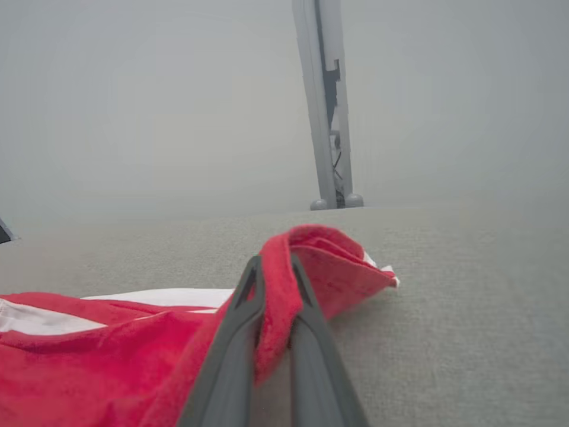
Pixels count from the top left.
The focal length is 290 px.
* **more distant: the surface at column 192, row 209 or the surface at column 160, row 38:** surface at column 192, row 209
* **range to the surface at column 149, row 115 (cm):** 62
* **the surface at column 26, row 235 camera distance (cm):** 85
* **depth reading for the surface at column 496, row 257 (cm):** 23
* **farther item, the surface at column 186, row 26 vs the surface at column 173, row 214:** surface at column 173, row 214
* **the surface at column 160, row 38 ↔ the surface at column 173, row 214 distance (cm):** 38
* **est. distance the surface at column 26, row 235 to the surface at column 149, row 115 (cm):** 62
